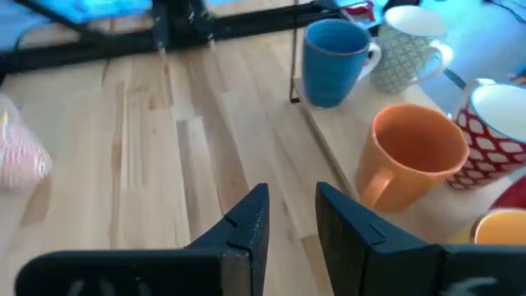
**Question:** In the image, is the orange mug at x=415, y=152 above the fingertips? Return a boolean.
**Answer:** true

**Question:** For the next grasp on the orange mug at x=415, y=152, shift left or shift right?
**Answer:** right

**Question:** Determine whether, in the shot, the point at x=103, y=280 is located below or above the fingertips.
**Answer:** below

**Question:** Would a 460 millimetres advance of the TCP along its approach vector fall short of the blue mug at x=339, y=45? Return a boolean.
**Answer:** false

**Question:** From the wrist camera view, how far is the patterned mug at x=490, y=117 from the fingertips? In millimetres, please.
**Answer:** about 253 millimetres

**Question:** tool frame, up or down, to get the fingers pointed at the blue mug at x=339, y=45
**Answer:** up

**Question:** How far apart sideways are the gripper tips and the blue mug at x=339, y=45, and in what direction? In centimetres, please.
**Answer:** right: 9.1 centimetres

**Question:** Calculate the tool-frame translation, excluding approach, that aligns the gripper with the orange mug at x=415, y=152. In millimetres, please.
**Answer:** right: 157 millimetres; down: 55 millimetres

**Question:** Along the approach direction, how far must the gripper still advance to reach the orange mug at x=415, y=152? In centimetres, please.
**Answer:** about 18.6 centimetres

